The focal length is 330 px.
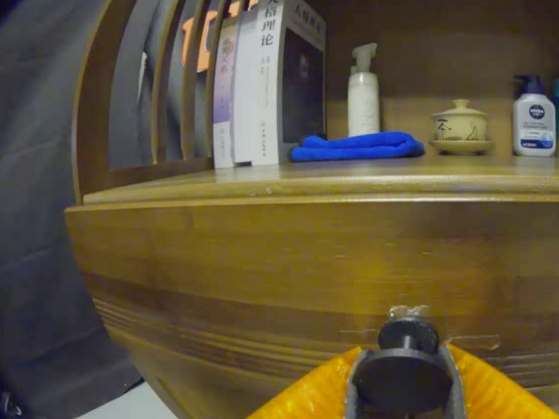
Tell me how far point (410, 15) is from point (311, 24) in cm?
16.3

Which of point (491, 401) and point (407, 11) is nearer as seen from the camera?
point (491, 401)

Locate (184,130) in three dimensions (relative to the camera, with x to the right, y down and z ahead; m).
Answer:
(-0.125, -0.108, 0.383)

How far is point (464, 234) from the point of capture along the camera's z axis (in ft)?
0.349

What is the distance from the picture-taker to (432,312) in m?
0.118

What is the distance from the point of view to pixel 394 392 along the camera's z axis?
3.56 inches

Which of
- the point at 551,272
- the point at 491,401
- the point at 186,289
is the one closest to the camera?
the point at 491,401

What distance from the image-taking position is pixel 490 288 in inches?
4.09

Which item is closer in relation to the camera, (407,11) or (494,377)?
(494,377)

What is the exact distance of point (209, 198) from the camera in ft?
0.539

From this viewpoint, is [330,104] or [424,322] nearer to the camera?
[424,322]

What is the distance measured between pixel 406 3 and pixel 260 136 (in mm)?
358

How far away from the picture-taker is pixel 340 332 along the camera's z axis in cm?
14.2

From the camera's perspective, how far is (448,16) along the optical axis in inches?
15.12

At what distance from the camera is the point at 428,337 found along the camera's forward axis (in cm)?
10.8

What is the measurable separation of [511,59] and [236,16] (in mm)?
409

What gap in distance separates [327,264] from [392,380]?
0.062 m

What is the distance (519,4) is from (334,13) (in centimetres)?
31.3

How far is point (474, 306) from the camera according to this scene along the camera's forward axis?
109 mm

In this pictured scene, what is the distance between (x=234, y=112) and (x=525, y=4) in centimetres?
49.1

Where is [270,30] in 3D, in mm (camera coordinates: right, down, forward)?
(-36, -248, 347)

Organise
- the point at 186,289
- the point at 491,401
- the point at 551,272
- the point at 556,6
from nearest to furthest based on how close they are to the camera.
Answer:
the point at 491,401 < the point at 551,272 < the point at 186,289 < the point at 556,6

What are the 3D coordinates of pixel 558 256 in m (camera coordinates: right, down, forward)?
(0.103, 0.020, 0.088)
